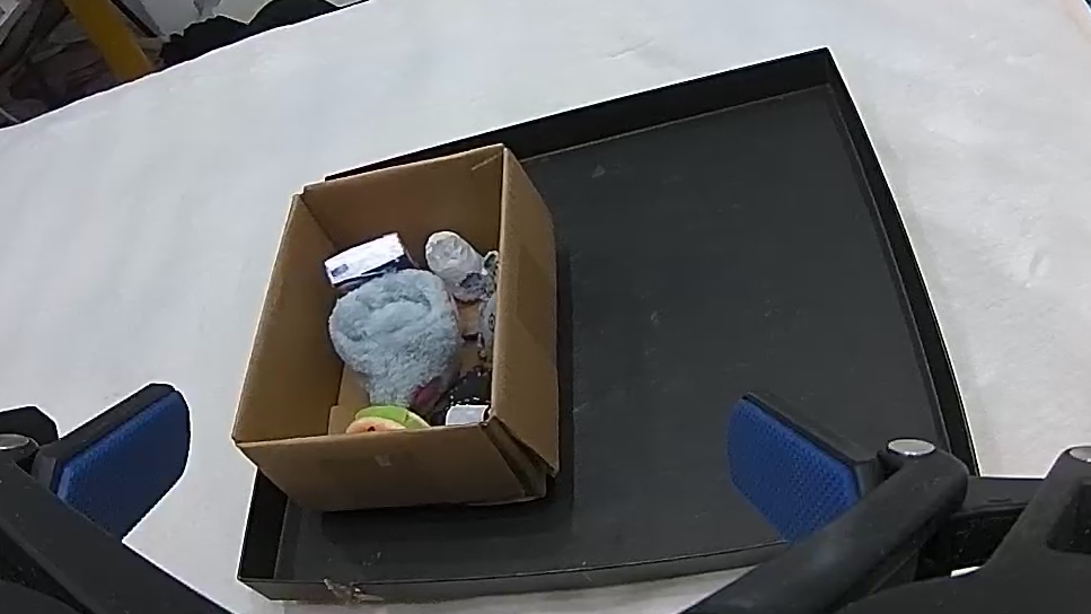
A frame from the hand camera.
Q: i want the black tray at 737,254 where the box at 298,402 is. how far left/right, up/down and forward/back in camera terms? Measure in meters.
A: left: 0.275; down: 0.089; back: 0.016
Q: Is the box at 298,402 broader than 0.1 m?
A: yes
